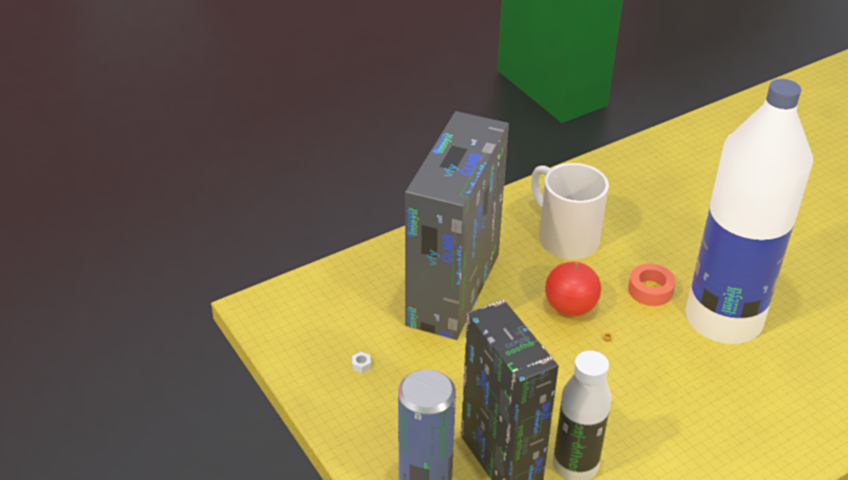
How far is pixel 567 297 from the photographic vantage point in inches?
48.98

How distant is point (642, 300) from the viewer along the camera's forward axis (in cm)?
129.4

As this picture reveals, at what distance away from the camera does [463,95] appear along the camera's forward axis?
9.246 feet

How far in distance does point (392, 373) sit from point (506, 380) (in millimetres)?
242

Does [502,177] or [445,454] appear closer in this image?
[445,454]

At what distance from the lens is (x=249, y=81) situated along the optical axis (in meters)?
2.855

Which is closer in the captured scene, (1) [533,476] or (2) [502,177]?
(1) [533,476]

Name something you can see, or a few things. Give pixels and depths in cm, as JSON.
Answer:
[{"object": "bottle", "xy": [750, 219], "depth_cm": 113.6}]

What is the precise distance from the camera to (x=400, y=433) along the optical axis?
41.22 inches

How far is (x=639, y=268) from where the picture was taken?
131.5 centimetres

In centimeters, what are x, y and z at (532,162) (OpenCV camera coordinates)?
(25.2, -18.0, 261.4)

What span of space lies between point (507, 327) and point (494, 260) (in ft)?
1.076

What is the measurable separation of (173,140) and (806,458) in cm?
187.2

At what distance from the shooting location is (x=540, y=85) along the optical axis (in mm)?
2751

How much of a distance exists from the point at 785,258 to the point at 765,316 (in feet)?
0.456

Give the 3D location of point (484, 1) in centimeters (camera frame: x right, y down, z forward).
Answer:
(17.1, -67.4, 317.3)

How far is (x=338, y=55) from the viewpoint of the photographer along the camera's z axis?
2952 millimetres
